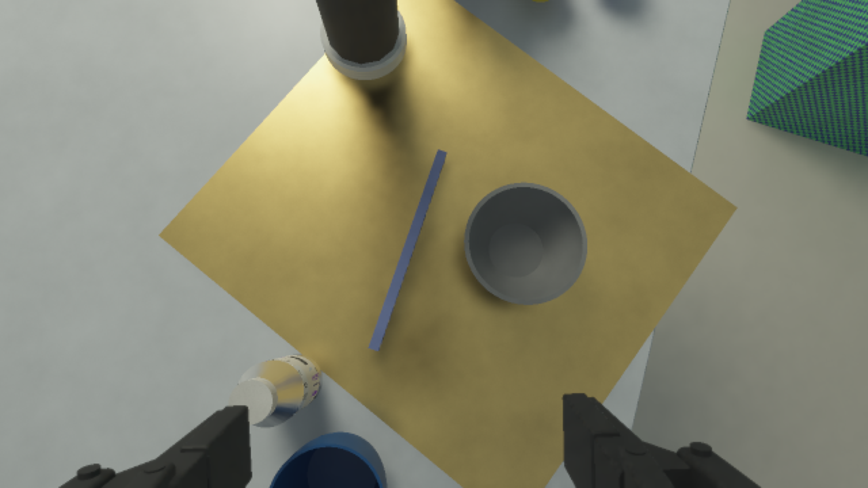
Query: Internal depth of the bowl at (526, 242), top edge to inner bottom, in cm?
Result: Approx. 5 centimeters
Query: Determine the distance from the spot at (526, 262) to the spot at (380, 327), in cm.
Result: Approx. 16 centimeters
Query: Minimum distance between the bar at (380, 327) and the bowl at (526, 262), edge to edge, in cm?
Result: Approx. 5 centimeters
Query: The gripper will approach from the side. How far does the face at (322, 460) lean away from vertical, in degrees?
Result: Approx. 90°
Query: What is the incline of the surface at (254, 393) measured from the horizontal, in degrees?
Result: Approx. 0°
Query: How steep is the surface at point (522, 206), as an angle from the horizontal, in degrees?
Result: Approx. 57°
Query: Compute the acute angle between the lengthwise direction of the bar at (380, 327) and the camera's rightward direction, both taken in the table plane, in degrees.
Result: Approx. 72°
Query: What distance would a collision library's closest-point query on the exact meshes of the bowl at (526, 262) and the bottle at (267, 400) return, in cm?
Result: Approx. 17 centimeters
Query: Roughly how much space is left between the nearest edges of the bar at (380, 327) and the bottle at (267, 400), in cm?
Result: Approx. 5 centimeters
